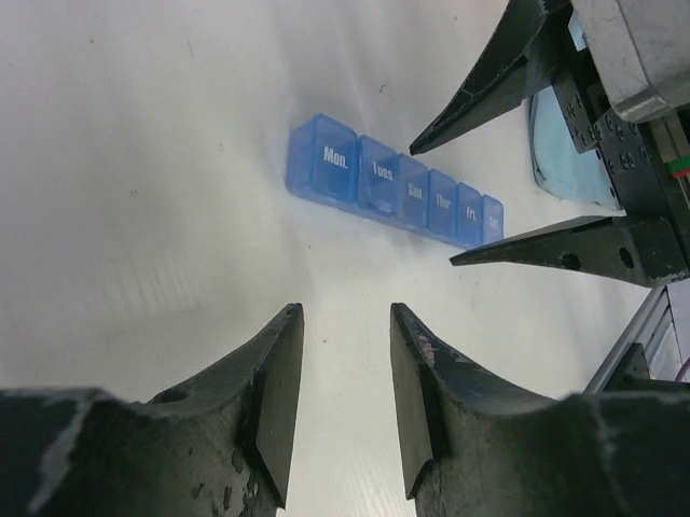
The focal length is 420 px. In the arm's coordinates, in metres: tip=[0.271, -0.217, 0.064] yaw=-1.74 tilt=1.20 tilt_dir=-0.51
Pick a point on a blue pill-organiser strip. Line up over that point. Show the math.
Blue pill-organiser strip: at (341, 169)
Where the gripper would land: (267, 318)
Gap right in the picture ≈ 0.023 m
Gap up in the picture ≈ 0.069 m
Picture right, in the arm's axes = (cos(yaw), sin(yaw)) = (cos(-1.74), sin(-1.74)) = (-0.168, -0.986)
Picture up, in the arm's axes = (-sin(yaw), cos(yaw)) = (0.986, -0.168)
Move = gap right * picture right + gap up * picture up = 0.023 * (-0.168, -0.986) + 0.069 * (0.986, -0.168) = (0.064, -0.034) m
New position = tip + move = (0.271, -0.217) + (0.064, -0.034) = (0.335, -0.251) m
Length of the move = sqrt(0.064^2 + (-0.034)^2) = 0.072 m
Already lined up (within 0.02 m)? 0.072 >= 0.02, so no
